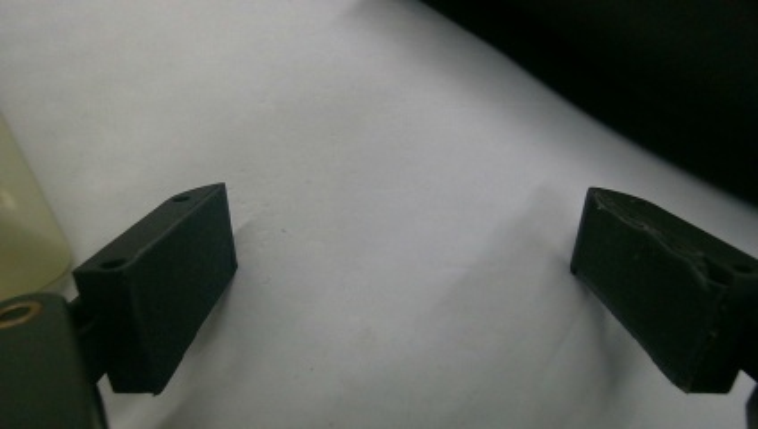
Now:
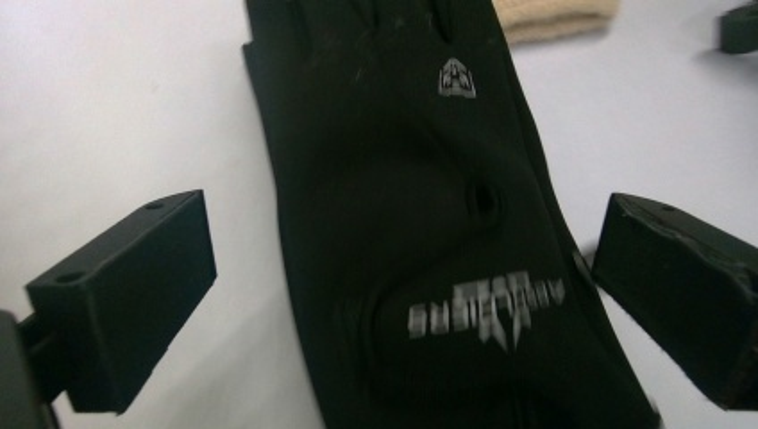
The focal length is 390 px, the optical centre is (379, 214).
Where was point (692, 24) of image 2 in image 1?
out of view
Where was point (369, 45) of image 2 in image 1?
out of view
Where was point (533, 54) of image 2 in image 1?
out of view
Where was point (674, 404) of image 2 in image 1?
out of view
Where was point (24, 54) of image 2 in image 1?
out of view
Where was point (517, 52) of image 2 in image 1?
out of view
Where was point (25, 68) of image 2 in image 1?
out of view
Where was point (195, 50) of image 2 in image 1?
out of view
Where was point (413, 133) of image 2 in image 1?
out of view
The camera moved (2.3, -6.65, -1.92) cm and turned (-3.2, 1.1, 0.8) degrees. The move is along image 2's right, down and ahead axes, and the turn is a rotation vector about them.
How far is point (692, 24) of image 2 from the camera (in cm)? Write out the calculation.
In image 1: out of view, so can't triangulate
Estimated depth ~ 19.5 cm
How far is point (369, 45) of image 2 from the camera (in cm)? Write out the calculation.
In image 1: out of view, so can't triangulate
Estimated depth ~ 12.7 cm
